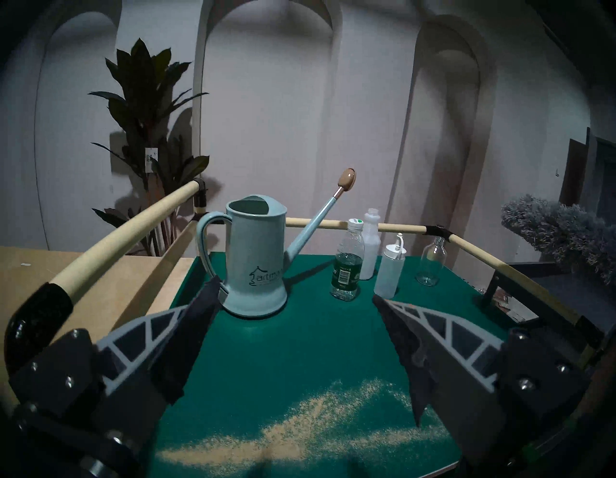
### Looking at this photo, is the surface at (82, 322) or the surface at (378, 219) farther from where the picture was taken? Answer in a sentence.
Between the surface at (82, 322) and the surface at (378, 219), the object deeper in the scene is the surface at (378, 219).

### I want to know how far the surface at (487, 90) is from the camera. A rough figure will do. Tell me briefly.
The surface at (487, 90) sits 1.5 m from the camera.

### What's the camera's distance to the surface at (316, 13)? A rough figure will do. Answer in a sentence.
In this image, the depth of the surface at (316, 13) is roughly 1.3 m.

